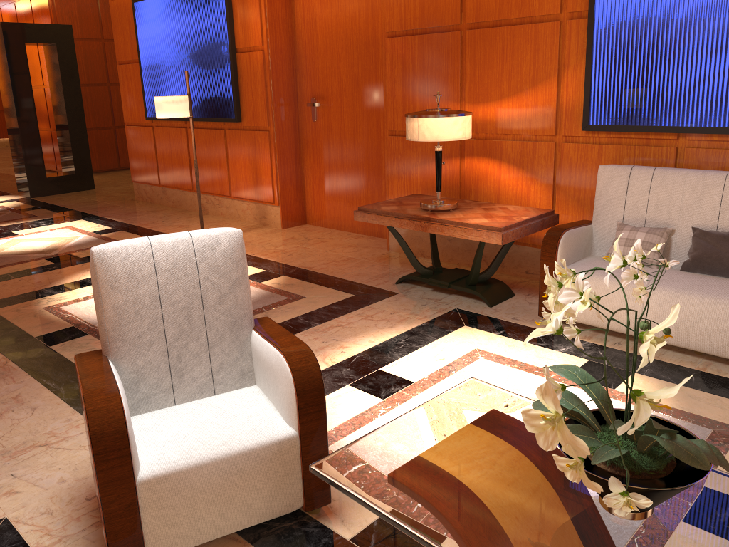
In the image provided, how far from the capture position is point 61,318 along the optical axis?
4.32 m

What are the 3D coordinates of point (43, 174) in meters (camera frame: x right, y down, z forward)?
(-4.84, -1.11, 9.51)

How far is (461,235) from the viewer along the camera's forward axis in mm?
4022

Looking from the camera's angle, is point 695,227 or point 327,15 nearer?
point 695,227

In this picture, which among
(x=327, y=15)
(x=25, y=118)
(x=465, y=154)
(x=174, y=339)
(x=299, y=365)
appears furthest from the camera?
(x=25, y=118)

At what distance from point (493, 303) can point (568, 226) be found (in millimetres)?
745

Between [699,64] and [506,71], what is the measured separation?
1.30 metres

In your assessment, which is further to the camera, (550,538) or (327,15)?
(327,15)

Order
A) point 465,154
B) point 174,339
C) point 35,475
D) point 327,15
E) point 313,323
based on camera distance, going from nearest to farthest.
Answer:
point 174,339 → point 35,475 → point 313,323 → point 465,154 → point 327,15

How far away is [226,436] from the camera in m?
2.07

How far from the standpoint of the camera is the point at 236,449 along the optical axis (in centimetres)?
203

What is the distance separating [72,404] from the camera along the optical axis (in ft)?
10.2

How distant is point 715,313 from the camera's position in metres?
3.19

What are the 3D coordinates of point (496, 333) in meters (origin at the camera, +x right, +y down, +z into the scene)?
(0.79, 0.51, 3.79)

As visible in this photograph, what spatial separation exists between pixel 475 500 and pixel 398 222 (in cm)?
295

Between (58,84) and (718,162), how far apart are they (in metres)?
9.16

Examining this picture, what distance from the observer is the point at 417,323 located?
399cm

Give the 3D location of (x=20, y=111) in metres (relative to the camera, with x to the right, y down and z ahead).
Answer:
(-4.99, -1.98, 9.15)

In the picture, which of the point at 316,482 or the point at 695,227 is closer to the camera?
the point at 316,482

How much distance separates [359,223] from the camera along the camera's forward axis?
6417mm

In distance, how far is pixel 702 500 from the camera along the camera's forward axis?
150 cm

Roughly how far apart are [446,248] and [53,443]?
11.1ft

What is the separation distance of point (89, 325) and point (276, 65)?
3.40m
